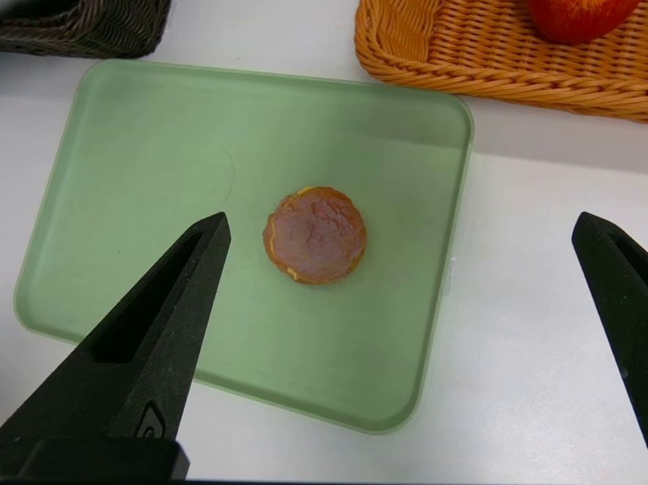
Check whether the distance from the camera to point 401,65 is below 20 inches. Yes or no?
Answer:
yes
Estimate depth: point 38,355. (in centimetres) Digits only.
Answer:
43.1
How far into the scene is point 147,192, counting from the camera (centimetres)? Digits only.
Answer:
42.9
